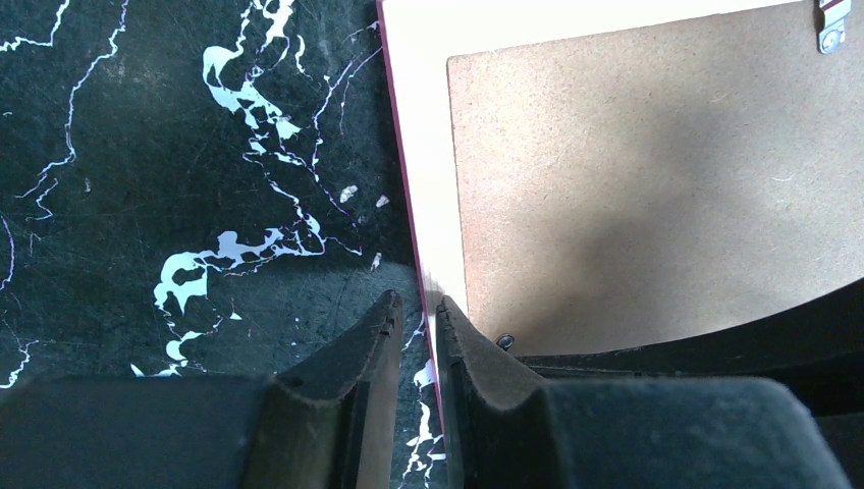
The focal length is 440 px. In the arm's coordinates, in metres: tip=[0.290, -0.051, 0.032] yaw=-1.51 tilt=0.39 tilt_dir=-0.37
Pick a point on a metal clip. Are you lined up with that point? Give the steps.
Metal clip: pixel (832, 33)
Spot straight below the gripper: (409, 270)
Gap right in the picture ≈ 0.134 m
Gap up in the picture ≈ 0.080 m
Picture right, in the arm's axes = (cos(yaw), sin(yaw)) = (cos(-1.51), sin(-1.51)) = (0.061, -0.998)
Picture up, in the arm's axes = (-sin(yaw), cos(yaw)) = (0.998, 0.061)
Move = gap right × picture right + gap up × picture up = 0.134 × (0.061, -0.998) + 0.080 × (0.998, 0.061) = (0.088, -0.129) m
Target = tip + move = (0.290, -0.051) + (0.088, -0.129) = (0.378, -0.180) m
Length of the move = √(0.088² + (-0.129)²) = 0.156 m
Lined up (within 0.02 m)? 0.156 ≥ 0.02, so no
